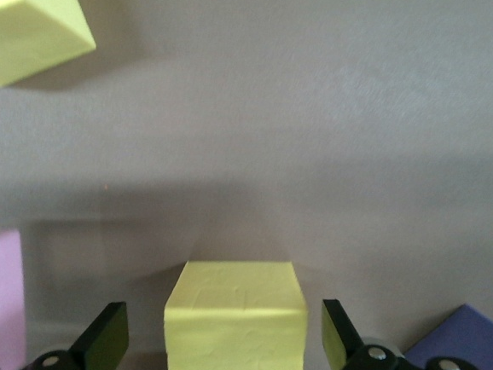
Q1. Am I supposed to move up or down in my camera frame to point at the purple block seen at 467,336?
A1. down

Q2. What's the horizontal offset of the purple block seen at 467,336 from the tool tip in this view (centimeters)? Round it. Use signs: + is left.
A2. -13

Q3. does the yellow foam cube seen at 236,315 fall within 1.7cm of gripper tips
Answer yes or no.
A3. no

